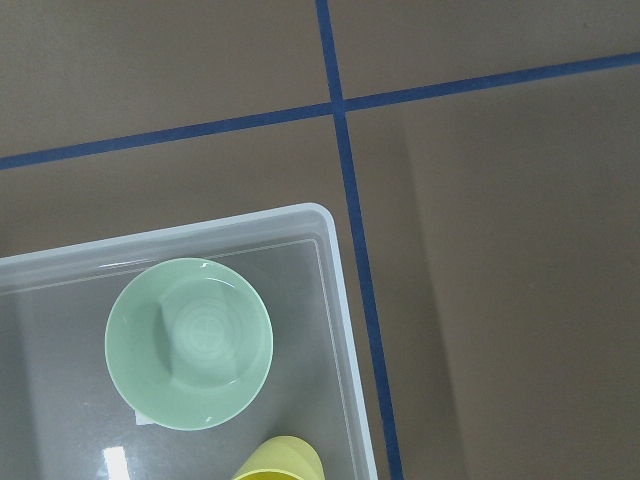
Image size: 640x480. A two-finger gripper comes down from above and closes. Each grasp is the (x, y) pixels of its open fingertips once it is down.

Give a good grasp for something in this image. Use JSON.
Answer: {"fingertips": [[165, 432], [177, 364]]}

